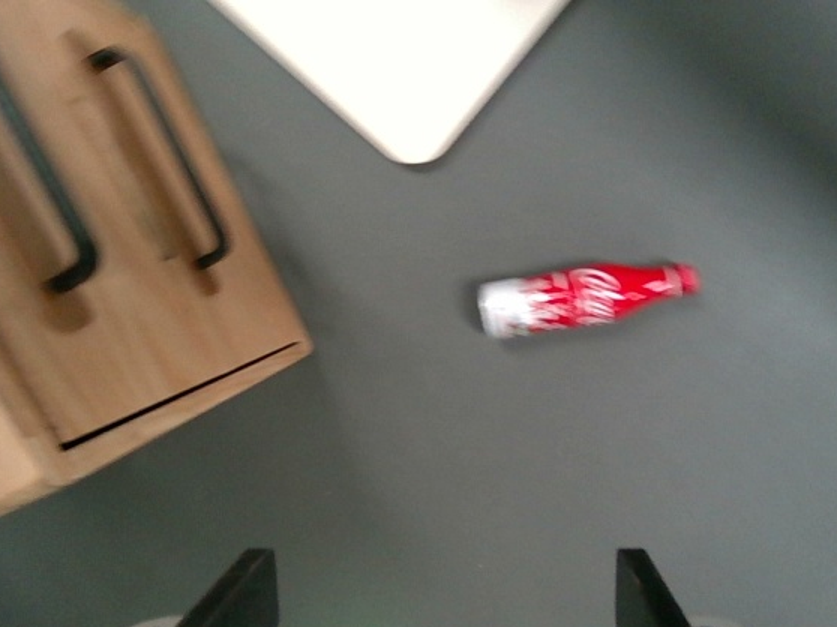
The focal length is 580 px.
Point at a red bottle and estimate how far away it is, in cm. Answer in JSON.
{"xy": [591, 293], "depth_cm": 51.7}
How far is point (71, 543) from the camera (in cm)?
67.1
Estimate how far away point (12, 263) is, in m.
0.291
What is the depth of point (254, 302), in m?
0.516
